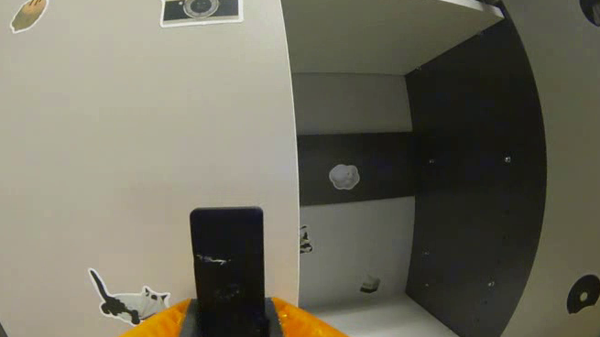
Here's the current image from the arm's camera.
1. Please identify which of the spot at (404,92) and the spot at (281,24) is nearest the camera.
spot at (281,24)
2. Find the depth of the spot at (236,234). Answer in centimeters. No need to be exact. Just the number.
12
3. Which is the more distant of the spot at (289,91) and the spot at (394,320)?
spot at (394,320)
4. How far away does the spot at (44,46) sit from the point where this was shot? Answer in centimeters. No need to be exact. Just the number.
12
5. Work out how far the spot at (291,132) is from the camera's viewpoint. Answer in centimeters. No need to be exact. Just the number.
15
